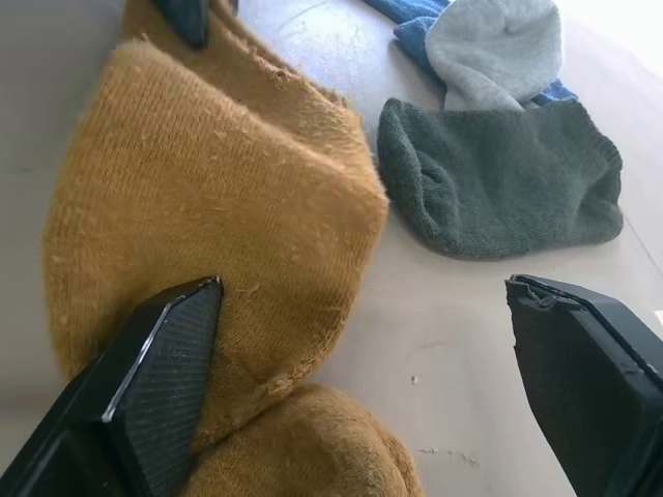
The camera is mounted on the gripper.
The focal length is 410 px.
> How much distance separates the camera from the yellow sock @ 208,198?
The camera is 0.095 meters from the yellow sock @ 208,198.
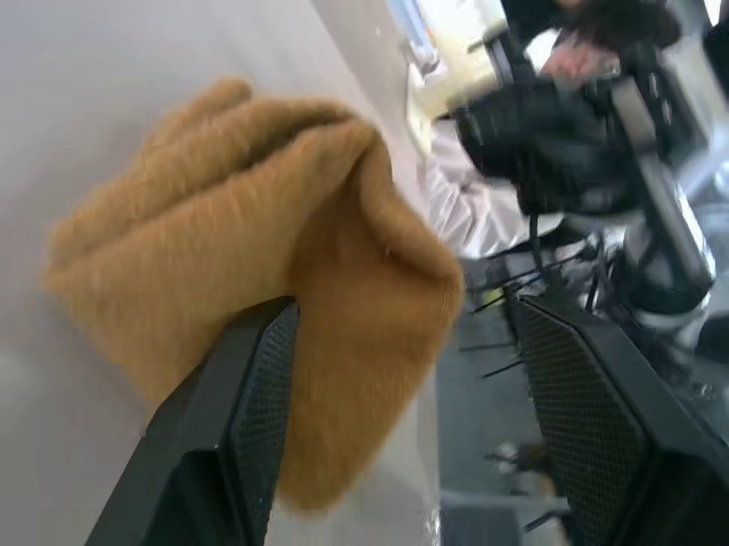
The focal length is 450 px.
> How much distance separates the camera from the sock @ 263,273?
The camera is 0.090 meters from the sock @ 263,273.
